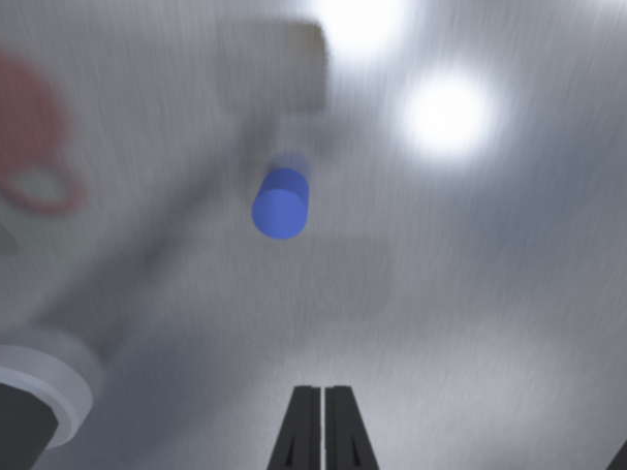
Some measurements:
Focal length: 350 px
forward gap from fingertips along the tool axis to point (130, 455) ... 4.6 in
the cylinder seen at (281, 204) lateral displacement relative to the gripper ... 0.7 in to the left
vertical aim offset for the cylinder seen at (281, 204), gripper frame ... 0.9 in up
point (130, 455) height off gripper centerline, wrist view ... 8.8 in down
